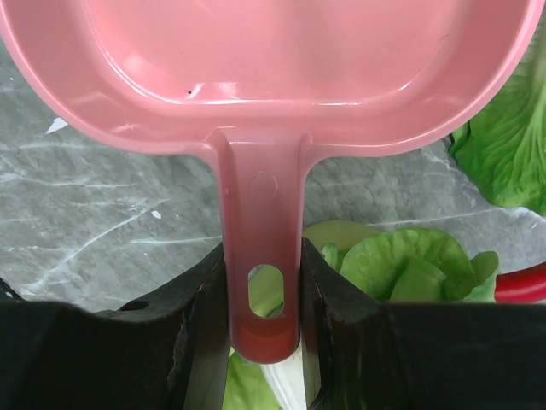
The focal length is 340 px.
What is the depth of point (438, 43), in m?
0.11
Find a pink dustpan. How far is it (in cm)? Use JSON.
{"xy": [264, 89], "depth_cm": 12.0}
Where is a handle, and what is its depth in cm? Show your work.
Location: (260, 178)
Edge pixels: (224, 247), (301, 244)
Size in the image = sqrt((301 - 224)^2 + (247 - 244)^2) = 77 px
True size: about 2.6 cm
Depth = focal length * true size / size in the image = 340 * 2.6 / 77 = 11.5 cm
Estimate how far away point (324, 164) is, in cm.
26.4
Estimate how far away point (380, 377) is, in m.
0.03
